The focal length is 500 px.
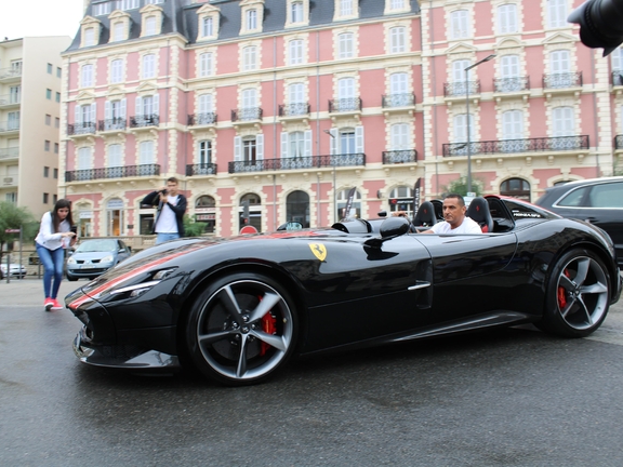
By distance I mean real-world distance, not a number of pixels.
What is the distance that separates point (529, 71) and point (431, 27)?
20.1ft

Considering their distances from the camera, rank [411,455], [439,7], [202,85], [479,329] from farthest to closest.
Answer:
[202,85], [439,7], [479,329], [411,455]

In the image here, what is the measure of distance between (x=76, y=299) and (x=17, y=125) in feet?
167

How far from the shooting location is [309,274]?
2740mm

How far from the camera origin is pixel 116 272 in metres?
2.90

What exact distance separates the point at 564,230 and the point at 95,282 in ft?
10.5

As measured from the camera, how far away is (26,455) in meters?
1.83

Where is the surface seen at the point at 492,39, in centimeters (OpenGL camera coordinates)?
(1032, 1106, -2846)

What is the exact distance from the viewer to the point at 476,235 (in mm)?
3353

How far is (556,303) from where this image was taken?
3.49 m

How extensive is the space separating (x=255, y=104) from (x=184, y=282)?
32.4 metres

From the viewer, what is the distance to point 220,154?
33991 mm

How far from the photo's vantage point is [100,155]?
35.5m

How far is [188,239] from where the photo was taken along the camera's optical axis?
11.5 ft

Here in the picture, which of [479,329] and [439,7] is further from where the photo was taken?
[439,7]

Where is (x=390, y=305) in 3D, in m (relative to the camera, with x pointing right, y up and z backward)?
(0.46, -0.42, -2.91)

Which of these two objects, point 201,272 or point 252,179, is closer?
point 201,272

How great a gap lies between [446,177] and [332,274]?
27.3 metres

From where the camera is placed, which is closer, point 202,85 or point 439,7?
point 439,7

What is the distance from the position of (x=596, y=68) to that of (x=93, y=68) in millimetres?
32656

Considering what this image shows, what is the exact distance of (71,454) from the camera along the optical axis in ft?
6.02

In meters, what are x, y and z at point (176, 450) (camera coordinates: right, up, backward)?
(-0.51, -0.82, -1.87)

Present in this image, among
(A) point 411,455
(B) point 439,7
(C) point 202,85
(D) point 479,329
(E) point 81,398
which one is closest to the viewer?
(A) point 411,455
